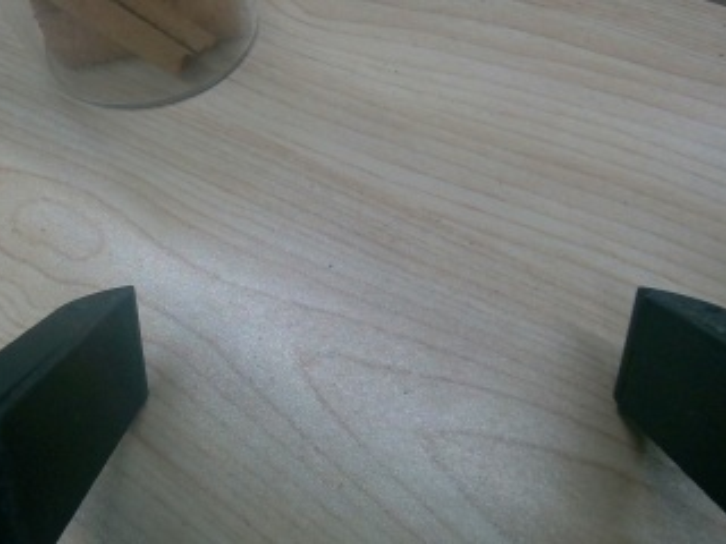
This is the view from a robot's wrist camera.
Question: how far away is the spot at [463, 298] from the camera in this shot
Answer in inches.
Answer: It's about 5.0 inches away.

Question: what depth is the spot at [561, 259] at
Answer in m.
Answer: Roughly 0.132 meters.

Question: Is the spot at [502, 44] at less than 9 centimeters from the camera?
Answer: No.

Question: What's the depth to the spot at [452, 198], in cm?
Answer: About 14.0 centimeters from the camera.

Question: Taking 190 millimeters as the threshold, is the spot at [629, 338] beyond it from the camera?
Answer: No.

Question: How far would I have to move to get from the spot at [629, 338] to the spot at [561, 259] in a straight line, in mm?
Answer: About 46 millimeters apart.

